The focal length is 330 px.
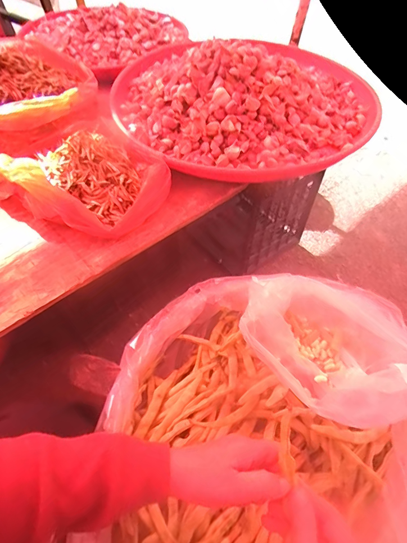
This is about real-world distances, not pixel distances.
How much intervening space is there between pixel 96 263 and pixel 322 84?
73.7cm

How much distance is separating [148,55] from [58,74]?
0.956ft

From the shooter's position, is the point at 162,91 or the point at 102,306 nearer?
the point at 162,91

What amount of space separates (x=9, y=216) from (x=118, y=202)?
211 mm

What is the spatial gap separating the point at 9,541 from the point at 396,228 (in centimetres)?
136.8

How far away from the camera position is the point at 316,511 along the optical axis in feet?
0.99

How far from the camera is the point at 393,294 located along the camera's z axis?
1.07 m

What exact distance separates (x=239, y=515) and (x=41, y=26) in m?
1.44

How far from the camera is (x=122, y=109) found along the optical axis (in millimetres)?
795

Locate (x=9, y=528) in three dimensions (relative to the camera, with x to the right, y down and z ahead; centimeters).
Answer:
(-16.6, 22.0, 28.5)

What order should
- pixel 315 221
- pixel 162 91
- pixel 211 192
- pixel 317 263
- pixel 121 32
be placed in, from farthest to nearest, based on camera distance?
1. pixel 315 221
2. pixel 317 263
3. pixel 121 32
4. pixel 162 91
5. pixel 211 192

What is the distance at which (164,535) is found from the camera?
0.41m

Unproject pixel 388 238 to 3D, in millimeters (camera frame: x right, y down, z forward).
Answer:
(677, -123, 1219)

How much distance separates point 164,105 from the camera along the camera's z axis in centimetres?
73.1

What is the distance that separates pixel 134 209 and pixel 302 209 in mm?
639

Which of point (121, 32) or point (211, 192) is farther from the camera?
point (121, 32)

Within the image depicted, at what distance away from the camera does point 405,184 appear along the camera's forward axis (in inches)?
55.74

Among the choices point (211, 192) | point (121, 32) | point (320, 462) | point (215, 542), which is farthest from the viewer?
point (121, 32)

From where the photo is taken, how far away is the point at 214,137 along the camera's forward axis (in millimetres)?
677

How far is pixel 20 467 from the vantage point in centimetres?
29.1

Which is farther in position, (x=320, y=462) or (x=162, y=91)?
(x=162, y=91)

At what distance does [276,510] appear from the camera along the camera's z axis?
32.2 centimetres

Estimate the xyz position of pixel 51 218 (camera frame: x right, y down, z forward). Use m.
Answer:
(-0.267, -0.094, 0.586)
